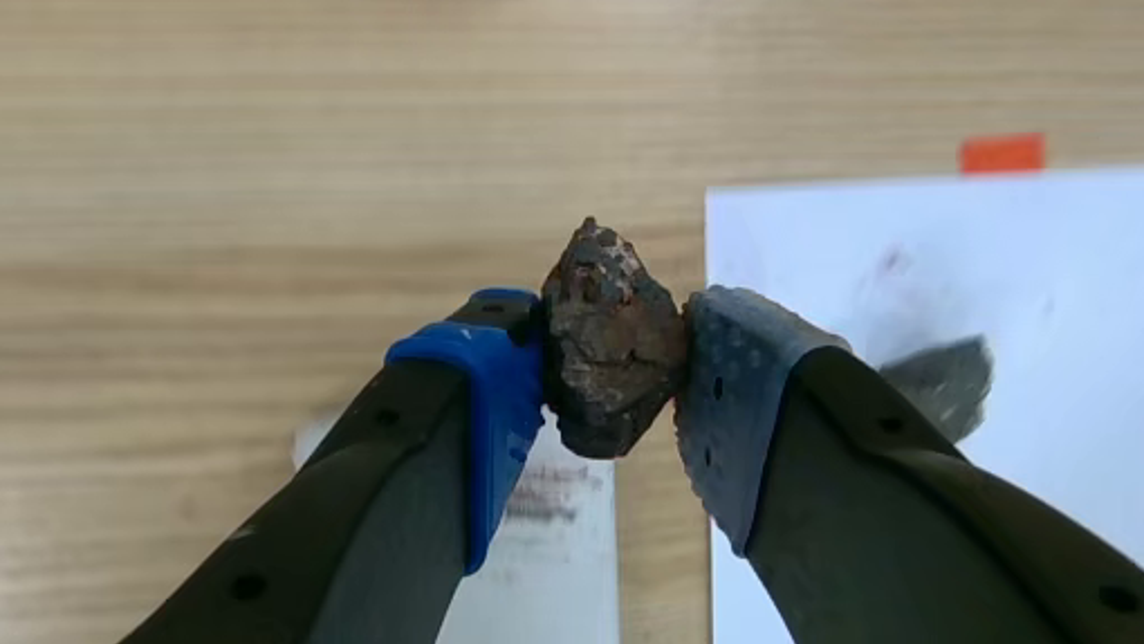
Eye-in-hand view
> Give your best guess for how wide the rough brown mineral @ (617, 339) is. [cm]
around 2.3 cm
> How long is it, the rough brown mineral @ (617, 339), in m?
around 0.037 m
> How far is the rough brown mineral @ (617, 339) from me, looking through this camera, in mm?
around 138 mm
